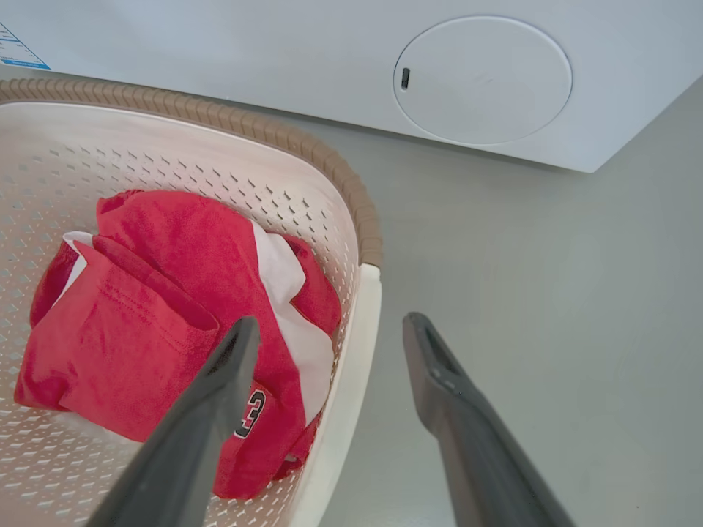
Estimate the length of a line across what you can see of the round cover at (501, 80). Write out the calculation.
True size ≈ 10.6 cm
Opposite edges: (393, 80), (571, 80)
Size in pixels = 571 − 393 = 178 px
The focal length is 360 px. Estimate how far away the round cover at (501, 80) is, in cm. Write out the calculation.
Distance from the camera = focal length × true size / size in pixels = 360 × 10.6 / 178 = 21.4 cm
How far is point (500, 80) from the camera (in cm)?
21.6
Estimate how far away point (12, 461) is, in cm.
22.3
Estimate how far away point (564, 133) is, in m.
0.245
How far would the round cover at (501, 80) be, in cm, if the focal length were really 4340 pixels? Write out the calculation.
Distance from the camera = focal length × true size / size in pixels = 4340 × 10.6 / 178 = 258.4 cm
